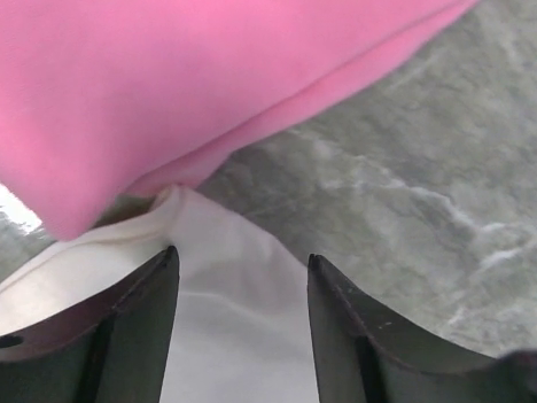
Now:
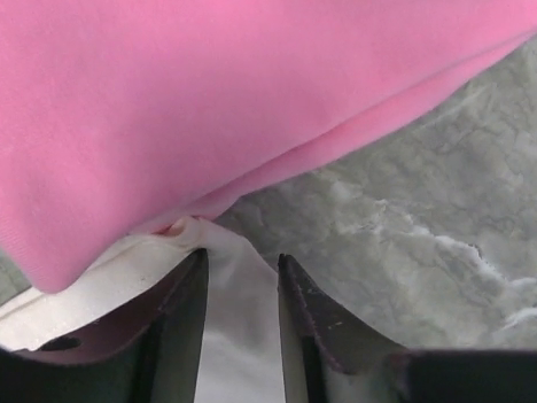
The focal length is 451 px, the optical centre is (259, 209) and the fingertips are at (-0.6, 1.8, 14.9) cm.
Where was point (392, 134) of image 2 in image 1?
[365, 93]
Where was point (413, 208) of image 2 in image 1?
[389, 162]
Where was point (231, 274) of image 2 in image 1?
[221, 238]
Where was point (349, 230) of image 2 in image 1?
[332, 185]
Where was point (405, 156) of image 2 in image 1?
[378, 114]
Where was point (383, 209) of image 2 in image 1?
[362, 164]
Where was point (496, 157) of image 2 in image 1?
[460, 112]
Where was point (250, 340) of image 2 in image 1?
[245, 294]
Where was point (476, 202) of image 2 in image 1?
[445, 155]
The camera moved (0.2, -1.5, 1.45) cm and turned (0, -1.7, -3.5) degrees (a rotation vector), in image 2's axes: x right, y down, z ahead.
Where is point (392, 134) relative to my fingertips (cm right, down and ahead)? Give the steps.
Match in image 1: (365, 93)
Lens distortion: small
Corrected for the turn = (365, 93) rotated by (0, 1.7, 3.5) degrees = (386, 99)
Parallax in y = 99 - 134 = -35 px
Pixels from centre = 99 - 209 = -110 px
Depth = (focal length * move down - pixels from centre * move ahead) / parallax = (451 * (-1.5) - (-110) * 1.45) / (-35) = (-676.5 - (-159.5)) / (-35) = -517 / (-35) = 14.8 cm
Right of the camera = (x - centre x) * depth / focal length = (392 - 259) * 14.8 / 451 = 4.4 cm
Down from the camera = (y - centre y) * depth / focal length = (134 - 209) * 14.8 / 451 = -2.5 cm
From the fingertips = (right, down, depth) - fingertips = (4.4, -2.5, 14.8) - (-0.6, 1.8, 14.9) = (5.0, -4.3, -0.1) cm
Would the fingertips close on that exact spot? no
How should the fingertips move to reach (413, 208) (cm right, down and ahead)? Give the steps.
Match in image 1: (389, 162)
Lens distortion: small
Corrected for the turn = (389, 162) rotated by (0, 1.7, 3.5) degrees = (406, 170)
Parallax in y = 170 - 208 = -38 px
Pixels from centre = 170 - 209 = -39 px
Depth = (focal length * move down - pixels from centre * move ahead) / parallax = (451 * (-1.5) - (-39) * 1.45) / (-38) = (-676.5 - (-56.55)) / (-38) = -619.95 / (-38) = 16.3 cm
Right of the camera = (x - centre x) * depth / focal length = (413 - 259) * 16.3 / 451 = 5.6 cm
Down from the camera = (y - centre y) * depth / focal length = (208 - 209) * 16.3 / 451 = 0.0 cm
From the fingertips = (right, down, depth) - fingertips = (5.6, 0.0, 16.3) - (-0.6, 1.8, 14.9) = (6.2, -1.8, 1.4) cm
Would the fingertips close on that exact spot? no
